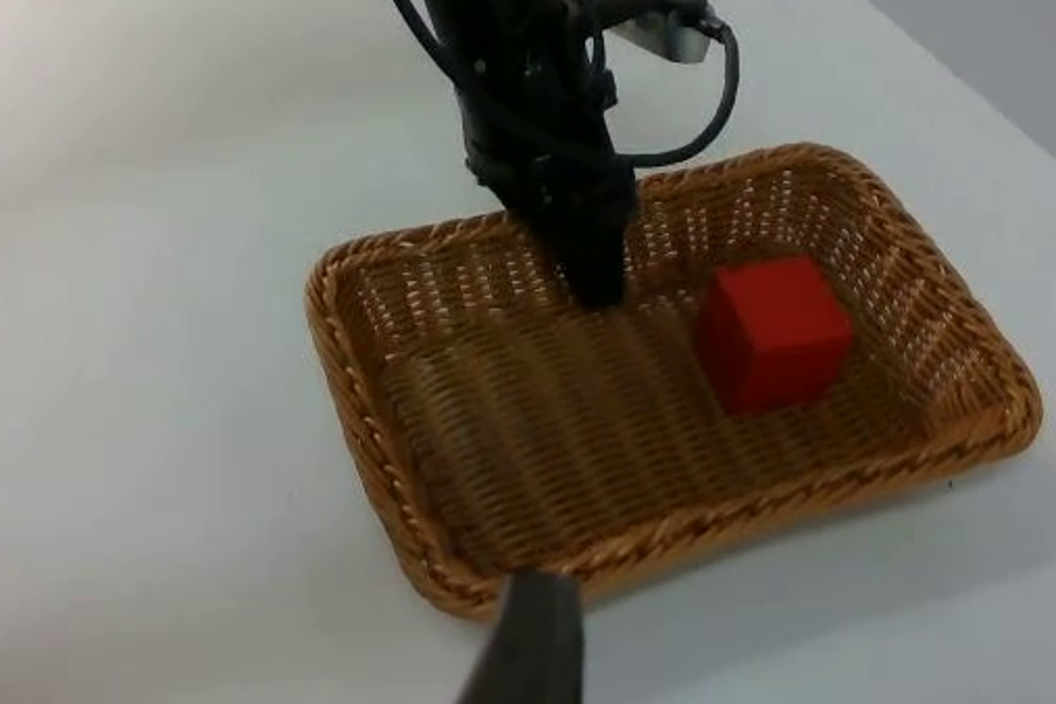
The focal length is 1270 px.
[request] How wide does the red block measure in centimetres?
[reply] The red block: about 7.3 cm.
